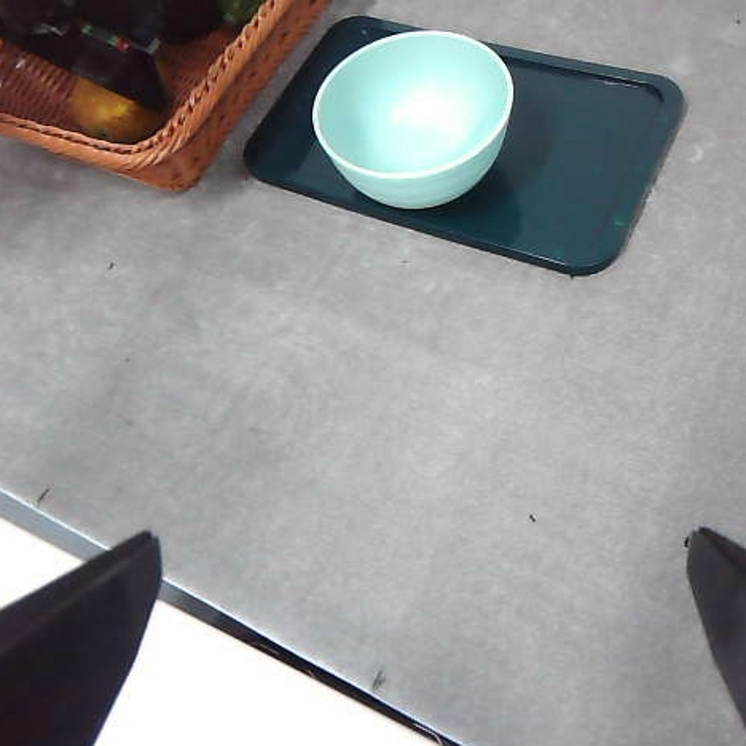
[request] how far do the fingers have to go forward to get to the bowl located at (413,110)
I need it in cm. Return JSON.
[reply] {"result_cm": 40.8}
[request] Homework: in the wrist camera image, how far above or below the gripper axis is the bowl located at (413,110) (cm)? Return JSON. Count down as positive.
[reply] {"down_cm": -6.6}
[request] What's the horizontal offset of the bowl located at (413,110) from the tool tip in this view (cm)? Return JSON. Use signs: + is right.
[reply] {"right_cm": -0.7}
